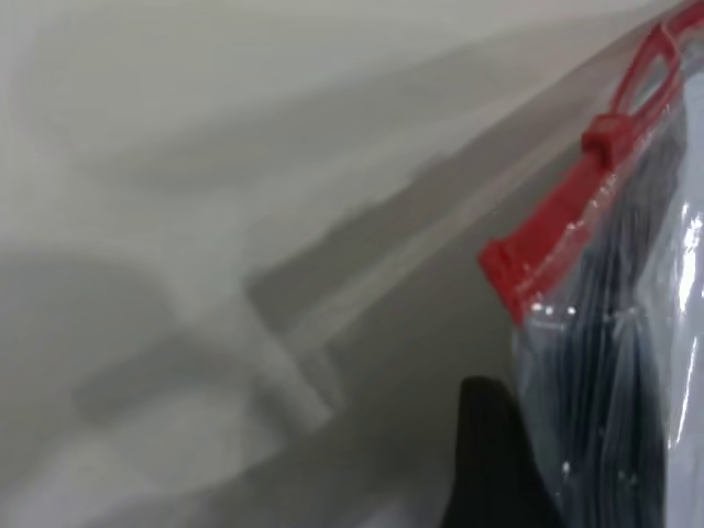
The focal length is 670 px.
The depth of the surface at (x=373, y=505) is 5.9 inches.
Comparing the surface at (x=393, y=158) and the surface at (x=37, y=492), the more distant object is the surface at (x=393, y=158).
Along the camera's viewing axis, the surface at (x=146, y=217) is 5.0 inches out.
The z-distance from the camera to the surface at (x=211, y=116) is 5.5 inches.
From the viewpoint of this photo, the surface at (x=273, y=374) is 5.5 inches away.
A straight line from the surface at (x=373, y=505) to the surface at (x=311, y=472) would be 0.7 inches long.
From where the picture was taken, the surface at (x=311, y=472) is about 5.6 inches away.
